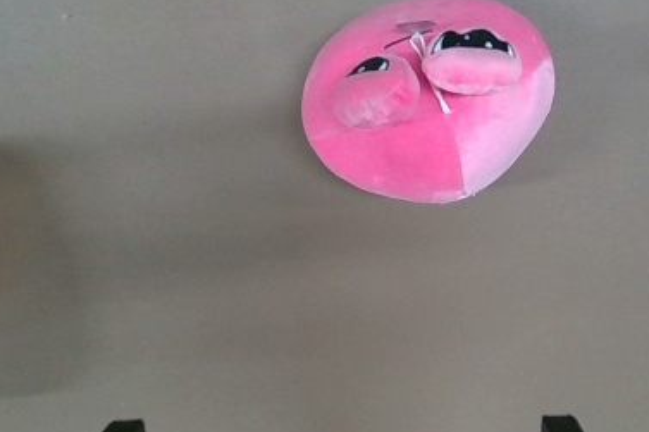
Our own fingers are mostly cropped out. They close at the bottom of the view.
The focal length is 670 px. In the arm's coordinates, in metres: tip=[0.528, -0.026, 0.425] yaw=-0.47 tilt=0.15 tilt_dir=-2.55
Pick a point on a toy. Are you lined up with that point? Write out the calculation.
Toy: at (429, 92)
Where the gripper would land: (400, 168)
Gap right in the image ≈ 0.019 m
Gap up in the image ≈ 0.055 m
Image right, in the arm's axes = (cos(yaw), sin(yaw)) = (cos(-0.47), sin(-0.47)) = (0.892, -0.453)
Image up, in the arm's axes = (-sin(yaw), cos(yaw)) = (0.453, 0.892)
Move = gap right × image right + gap up × image up = 0.019 × (0.892, -0.453) + 0.055 × (0.453, 0.892) = (0.042, 0.040) m
Goal = tip + move = (0.528, -0.026) + (0.042, 0.040) = (0.570, 0.014) m
Length of the move = √(0.042² + 0.040²) = 0.058 m
Lined up (within 0.02 m)? 0.058 ≥ 0.02, so no
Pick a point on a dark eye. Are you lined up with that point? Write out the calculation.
Dark eye: at (482, 40)
Where the gripper would land: (400, 168)
Gap right in the image ≈ 0.052 m
Gap up in the image ≈ 0.085 m
Image right, in the arm's axes = (cos(yaw), sin(yaw)) = (cos(-0.47), sin(-0.47)) = (0.892, -0.453)
Image up, in the arm's axes = (-sin(yaw), cos(yaw)) = (0.453, 0.892)
Move = gap right × image right + gap up × image up = 0.052 × (0.892, -0.453) + 0.085 × (0.453, 0.892) = (0.085, 0.052) m
Goal = tip + move = (0.528, -0.026) + (0.085, 0.052) = (0.613, 0.026) m
Length of the move = √(0.085² + 0.052²) = 0.100 m
Lined up (within 0.02 m)? 0.100 ≥ 0.02, so no
